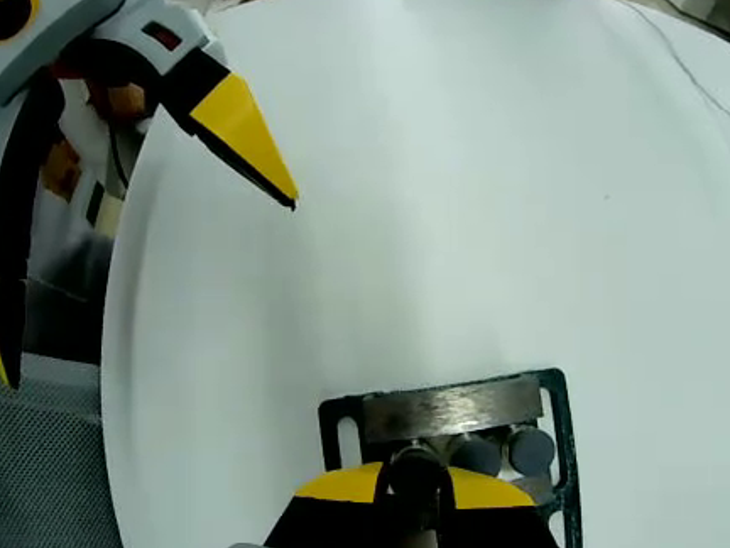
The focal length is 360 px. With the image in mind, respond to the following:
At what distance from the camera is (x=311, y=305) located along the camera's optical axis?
208mm

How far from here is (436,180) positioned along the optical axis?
8.94 inches

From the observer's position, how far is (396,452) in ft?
0.447

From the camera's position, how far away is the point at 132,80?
0.329 ft

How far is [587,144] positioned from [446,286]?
0.541 ft

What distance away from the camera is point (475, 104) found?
0.815 feet

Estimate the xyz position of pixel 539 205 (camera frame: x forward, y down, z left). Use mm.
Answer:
(212, -46, -113)

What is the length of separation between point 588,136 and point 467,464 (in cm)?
25.4

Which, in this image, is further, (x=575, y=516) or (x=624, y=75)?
(x=624, y=75)

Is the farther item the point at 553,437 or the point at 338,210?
the point at 338,210

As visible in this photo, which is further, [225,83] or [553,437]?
[553,437]

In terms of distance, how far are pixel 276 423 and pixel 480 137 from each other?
0.231 meters

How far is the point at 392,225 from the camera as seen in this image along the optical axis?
0.219m

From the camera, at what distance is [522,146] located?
230 mm

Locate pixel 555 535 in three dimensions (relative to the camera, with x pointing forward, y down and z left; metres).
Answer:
(0.141, 0.147, -0.103)

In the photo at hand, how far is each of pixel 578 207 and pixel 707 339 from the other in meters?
0.138

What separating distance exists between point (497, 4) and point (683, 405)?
0.432 meters

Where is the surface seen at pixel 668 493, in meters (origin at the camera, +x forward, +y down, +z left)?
(0.133, 0.138, -0.188)

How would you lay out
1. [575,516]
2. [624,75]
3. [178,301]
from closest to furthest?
[575,516]
[178,301]
[624,75]

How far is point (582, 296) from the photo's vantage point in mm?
188

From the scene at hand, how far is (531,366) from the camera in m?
0.179

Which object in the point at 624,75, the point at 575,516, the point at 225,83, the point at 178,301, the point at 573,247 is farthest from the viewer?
the point at 624,75

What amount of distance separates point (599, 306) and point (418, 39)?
0.281 m
